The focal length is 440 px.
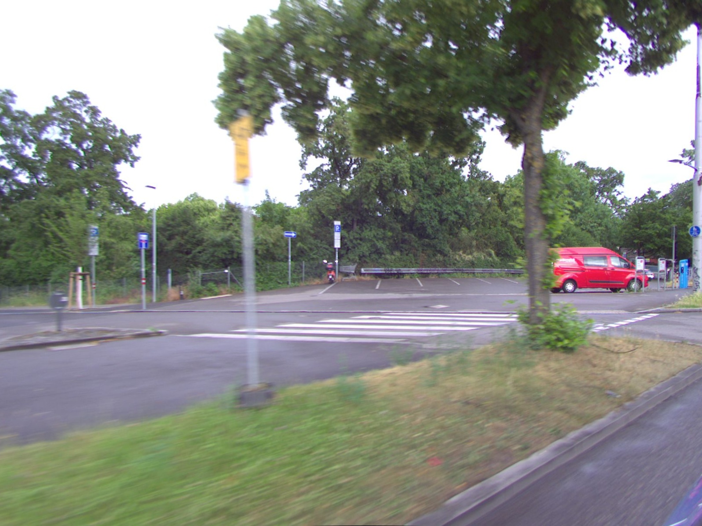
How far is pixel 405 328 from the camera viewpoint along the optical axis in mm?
10699

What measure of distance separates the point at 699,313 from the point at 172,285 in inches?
977

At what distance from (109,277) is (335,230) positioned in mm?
14752

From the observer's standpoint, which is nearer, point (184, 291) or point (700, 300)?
point (700, 300)

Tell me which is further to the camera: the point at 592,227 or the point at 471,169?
the point at 592,227

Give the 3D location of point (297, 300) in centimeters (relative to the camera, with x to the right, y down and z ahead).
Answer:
(-213, 146, 1774)

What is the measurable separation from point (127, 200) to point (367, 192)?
19889 mm

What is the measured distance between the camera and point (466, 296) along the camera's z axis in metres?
18.2

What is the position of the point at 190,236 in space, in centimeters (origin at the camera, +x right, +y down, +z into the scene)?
(-888, -139, 2446)

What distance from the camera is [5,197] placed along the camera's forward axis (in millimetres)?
38113

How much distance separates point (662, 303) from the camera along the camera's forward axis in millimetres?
14346

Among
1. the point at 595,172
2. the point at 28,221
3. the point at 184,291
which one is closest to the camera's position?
the point at 184,291

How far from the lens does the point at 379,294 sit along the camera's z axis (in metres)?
19.2

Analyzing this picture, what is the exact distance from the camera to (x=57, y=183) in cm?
3204

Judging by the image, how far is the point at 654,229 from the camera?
55807 mm

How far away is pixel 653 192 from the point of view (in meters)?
58.2

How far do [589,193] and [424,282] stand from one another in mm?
45984

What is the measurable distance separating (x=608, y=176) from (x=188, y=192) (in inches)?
2689

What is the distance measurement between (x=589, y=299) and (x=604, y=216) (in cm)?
4987

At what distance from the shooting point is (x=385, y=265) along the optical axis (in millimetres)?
29537

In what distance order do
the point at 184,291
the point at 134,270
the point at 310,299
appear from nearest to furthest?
1. the point at 310,299
2. the point at 184,291
3. the point at 134,270

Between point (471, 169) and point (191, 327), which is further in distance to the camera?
point (471, 169)

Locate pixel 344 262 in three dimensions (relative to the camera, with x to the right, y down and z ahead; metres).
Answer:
(-0.38, -0.02, 28.12)
